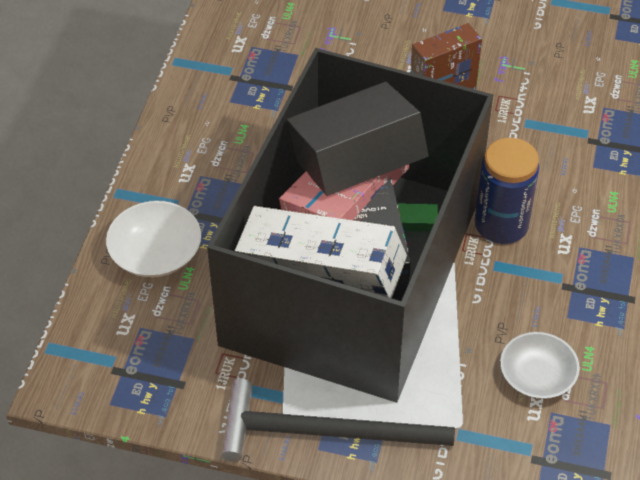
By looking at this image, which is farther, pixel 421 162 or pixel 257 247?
pixel 421 162

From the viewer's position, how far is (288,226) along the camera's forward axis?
5.946 feet

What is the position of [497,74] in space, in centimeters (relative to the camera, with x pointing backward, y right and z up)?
(-226.7, 28.4, 26.5)

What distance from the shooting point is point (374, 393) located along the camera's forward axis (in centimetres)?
188.7

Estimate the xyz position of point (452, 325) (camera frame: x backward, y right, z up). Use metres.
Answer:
(-1.962, 0.183, -0.118)

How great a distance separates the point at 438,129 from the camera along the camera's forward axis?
2.015 metres

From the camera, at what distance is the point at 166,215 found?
2.067m

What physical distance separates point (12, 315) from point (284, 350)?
1010 mm

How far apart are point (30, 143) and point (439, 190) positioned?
121.0 centimetres

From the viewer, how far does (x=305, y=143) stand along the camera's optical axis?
1.865 m

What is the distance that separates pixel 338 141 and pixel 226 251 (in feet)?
0.697

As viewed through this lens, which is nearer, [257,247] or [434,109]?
[257,247]

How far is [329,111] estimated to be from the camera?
6.266ft

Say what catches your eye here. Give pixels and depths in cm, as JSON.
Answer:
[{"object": "box", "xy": [326, 248], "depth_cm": 177.7}]

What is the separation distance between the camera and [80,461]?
253.8 centimetres

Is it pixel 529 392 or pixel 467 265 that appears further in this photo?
pixel 467 265

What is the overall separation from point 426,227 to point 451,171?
0.304 feet

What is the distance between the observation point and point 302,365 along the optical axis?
74.79 inches
